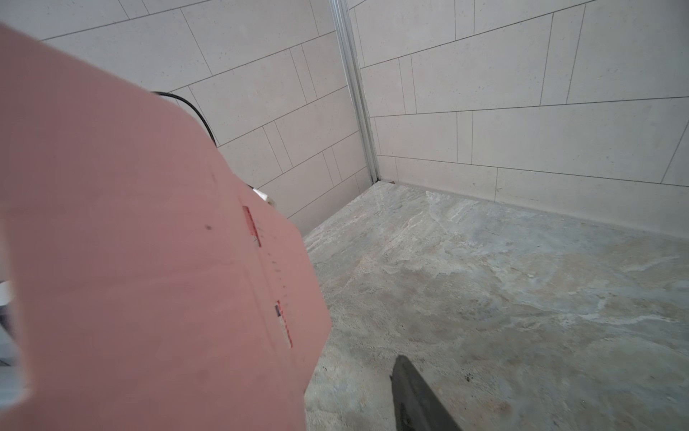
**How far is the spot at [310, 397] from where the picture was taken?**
0.376 meters

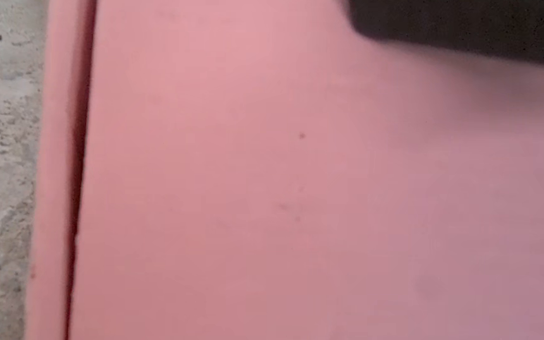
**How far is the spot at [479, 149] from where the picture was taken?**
0.099 meters

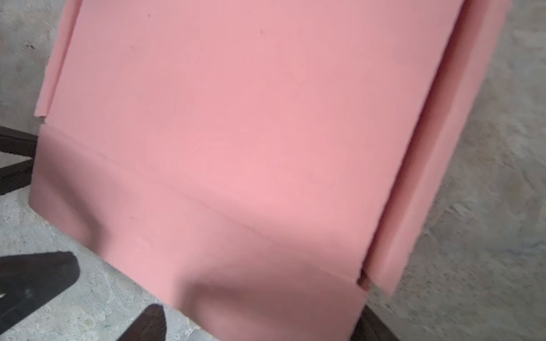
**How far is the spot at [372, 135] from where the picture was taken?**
0.083 meters

